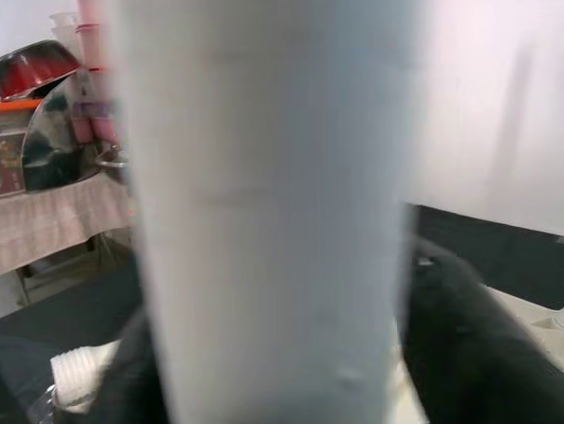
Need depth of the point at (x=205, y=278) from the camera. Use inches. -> 2.8
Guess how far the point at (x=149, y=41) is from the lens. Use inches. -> 2.5
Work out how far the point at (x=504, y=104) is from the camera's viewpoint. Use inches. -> 29.7
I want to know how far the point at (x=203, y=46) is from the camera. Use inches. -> 2.4
